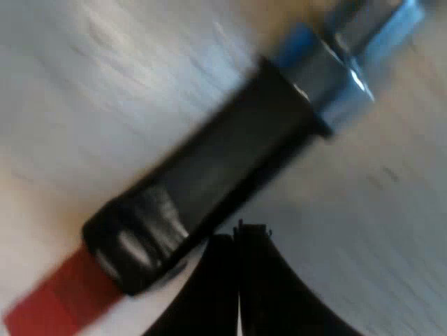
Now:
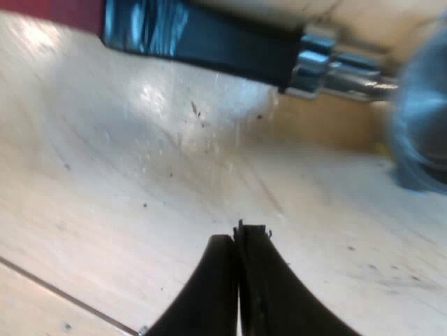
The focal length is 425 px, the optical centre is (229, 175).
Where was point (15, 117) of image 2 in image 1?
out of view
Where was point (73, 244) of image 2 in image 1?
out of view
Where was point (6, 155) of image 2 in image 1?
out of view
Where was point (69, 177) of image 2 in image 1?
out of view
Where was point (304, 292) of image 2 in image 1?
on the gripper
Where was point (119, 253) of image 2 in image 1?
out of view
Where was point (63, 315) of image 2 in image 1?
out of view
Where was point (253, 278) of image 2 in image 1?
on the gripper
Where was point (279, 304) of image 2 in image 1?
on the gripper
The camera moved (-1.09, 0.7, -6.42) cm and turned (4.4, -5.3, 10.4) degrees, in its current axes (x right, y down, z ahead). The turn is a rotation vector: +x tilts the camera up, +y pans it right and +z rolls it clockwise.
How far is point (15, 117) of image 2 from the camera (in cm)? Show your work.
In image 1: out of view, so can't triangulate
Depth by eye ~ 19.9 cm
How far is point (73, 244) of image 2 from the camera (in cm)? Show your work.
In image 1: out of view, so can't triangulate
Depth by eye ~ 21.7 cm
